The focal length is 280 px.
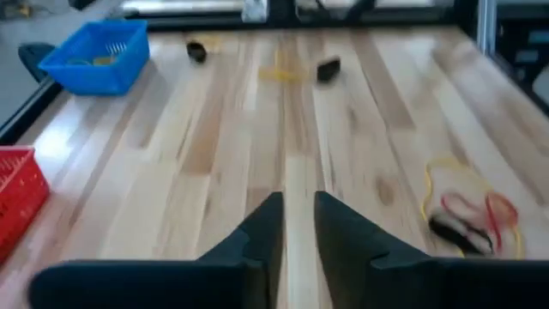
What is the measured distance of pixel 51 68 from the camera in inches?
15.38

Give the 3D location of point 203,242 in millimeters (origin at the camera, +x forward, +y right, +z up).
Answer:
(271, -71, -84)

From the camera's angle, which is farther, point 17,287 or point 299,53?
point 299,53

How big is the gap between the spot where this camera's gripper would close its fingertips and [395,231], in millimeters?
205

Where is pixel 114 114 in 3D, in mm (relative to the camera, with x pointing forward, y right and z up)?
(406, -238, 62)

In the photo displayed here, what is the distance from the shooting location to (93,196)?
0.310m

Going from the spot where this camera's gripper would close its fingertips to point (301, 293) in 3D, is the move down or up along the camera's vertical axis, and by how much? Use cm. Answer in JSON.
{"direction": "down", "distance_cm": 9.8}

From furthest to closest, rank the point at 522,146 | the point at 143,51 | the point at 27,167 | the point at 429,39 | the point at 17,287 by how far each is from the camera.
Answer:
the point at 429,39
the point at 143,51
the point at 522,146
the point at 27,167
the point at 17,287

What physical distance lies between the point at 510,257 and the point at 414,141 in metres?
0.156

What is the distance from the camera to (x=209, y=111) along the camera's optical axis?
0.406 meters

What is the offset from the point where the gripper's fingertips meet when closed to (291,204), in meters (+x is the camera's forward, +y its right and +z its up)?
(0.188, 0.006, -0.032)

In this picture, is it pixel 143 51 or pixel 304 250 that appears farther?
pixel 143 51

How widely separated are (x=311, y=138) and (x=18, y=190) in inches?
12.55

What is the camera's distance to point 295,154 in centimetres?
34.5

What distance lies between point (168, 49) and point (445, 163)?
0.507 metres

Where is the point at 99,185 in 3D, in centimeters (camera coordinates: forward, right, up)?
(32.0, -20.5, -3.4)

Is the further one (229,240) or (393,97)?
(393,97)

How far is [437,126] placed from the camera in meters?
0.371

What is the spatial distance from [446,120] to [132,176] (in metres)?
0.414

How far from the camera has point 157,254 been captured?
0.264m

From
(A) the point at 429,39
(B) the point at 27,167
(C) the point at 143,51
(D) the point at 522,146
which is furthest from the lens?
(A) the point at 429,39

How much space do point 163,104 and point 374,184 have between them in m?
0.321

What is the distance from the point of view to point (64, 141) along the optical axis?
371mm

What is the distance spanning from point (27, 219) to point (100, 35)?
36.4 centimetres

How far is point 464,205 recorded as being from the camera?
0.290 metres

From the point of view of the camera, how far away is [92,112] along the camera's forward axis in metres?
0.411

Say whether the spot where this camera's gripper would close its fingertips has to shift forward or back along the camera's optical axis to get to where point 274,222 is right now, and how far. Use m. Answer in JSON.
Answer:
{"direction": "back", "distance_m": 0.033}
